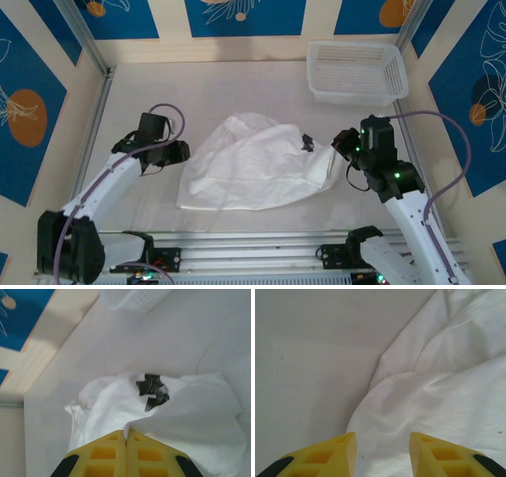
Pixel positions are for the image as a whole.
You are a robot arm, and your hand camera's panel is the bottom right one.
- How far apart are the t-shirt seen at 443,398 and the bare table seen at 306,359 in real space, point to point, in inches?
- 6.8 in.
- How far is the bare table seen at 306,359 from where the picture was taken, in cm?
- 17.3 cm.
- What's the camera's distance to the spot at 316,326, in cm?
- 17.7 cm.
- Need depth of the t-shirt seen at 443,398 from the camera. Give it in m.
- 0.195 m.
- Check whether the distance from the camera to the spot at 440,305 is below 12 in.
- Yes.
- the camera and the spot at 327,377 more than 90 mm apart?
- Yes.
